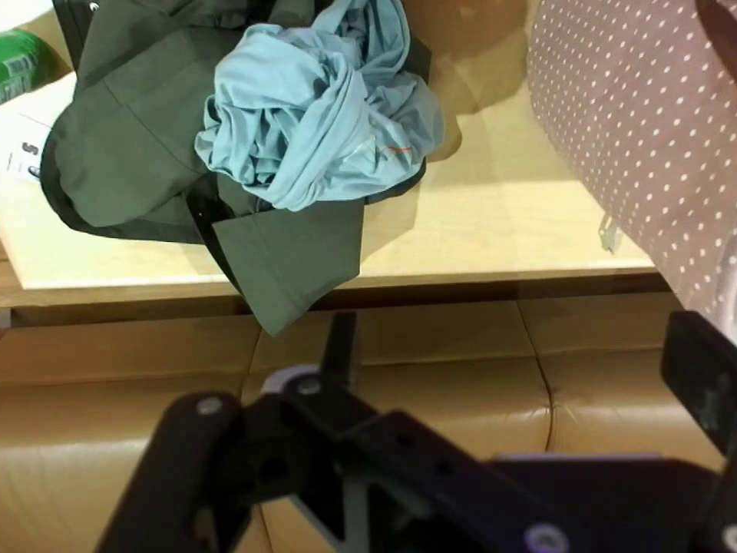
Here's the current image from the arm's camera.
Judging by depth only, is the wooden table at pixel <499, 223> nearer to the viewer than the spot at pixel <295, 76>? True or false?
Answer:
false
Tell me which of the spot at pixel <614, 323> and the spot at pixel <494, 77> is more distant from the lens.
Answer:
the spot at pixel <614, 323>
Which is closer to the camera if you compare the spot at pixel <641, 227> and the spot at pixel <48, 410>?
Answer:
the spot at pixel <641, 227>
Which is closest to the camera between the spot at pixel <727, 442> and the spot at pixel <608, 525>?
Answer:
the spot at pixel <608, 525>
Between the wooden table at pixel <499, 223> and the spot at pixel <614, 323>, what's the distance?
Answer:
56.2 cm
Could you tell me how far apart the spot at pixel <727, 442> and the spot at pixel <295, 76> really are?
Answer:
40.2 cm
